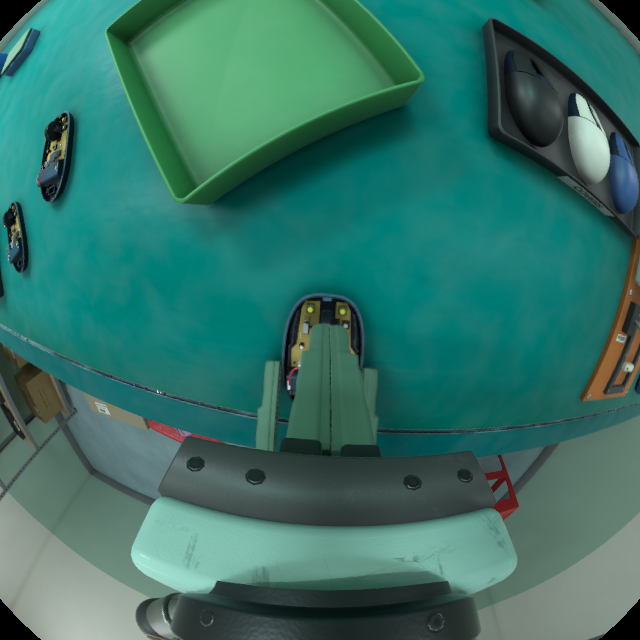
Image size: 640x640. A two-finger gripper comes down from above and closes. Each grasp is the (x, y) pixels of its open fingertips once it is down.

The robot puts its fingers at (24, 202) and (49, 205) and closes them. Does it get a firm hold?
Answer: No

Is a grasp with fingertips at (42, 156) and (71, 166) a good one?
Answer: Yes

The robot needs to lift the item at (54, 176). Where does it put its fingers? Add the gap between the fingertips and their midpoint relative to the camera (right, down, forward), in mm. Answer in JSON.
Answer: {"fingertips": [[40, 166], [75, 150]], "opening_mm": 87, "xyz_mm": [-288, -176, 128]}

